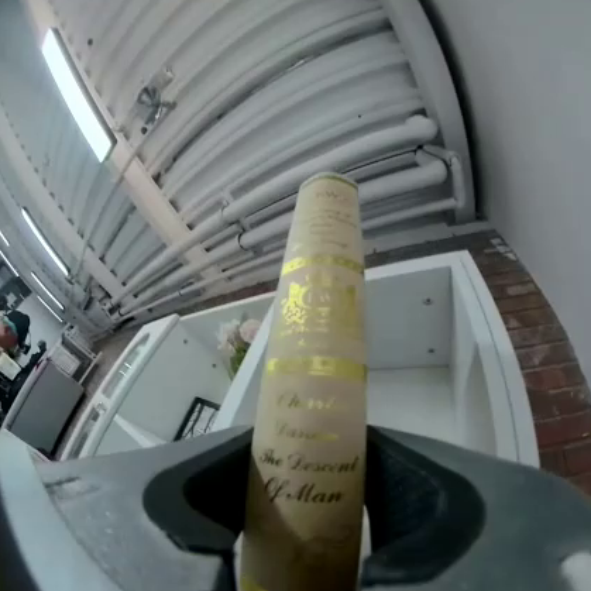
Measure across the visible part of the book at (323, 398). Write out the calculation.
Actual size: about 4.8 cm
Edges: (260, 393), (365, 402)
Size in the image = sqrt((365 - 260)^2 + (402 - 393)^2) = 105 px
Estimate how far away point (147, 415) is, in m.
0.458
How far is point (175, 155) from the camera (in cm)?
117.9
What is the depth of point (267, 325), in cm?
33.9
